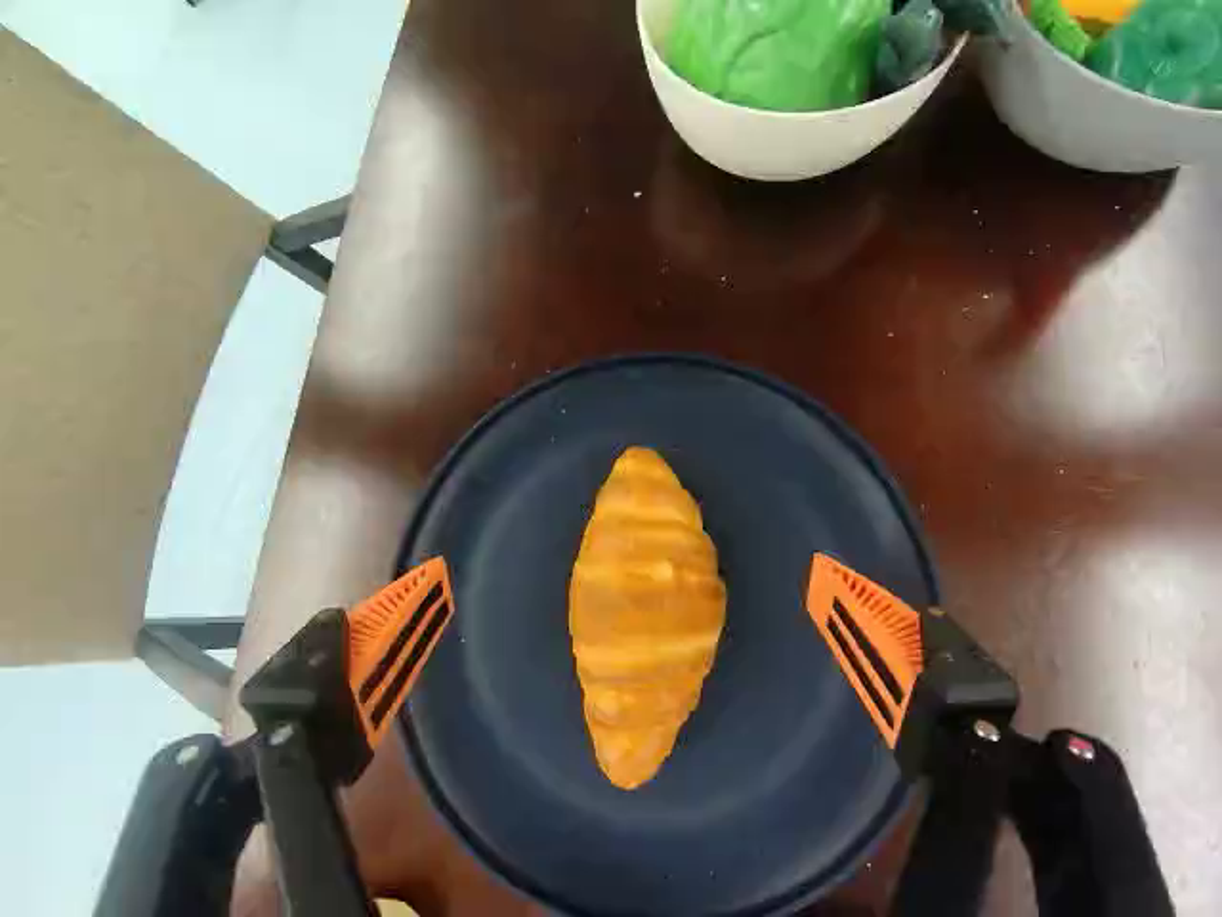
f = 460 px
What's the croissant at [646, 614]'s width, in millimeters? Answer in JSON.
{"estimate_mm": 65}
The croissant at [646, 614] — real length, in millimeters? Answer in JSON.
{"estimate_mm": 140}
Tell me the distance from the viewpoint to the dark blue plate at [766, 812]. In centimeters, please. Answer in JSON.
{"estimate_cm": 19.6}
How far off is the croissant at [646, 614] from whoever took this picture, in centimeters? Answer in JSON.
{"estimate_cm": 18.0}
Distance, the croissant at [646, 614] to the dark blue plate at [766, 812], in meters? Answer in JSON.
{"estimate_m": 0.107}
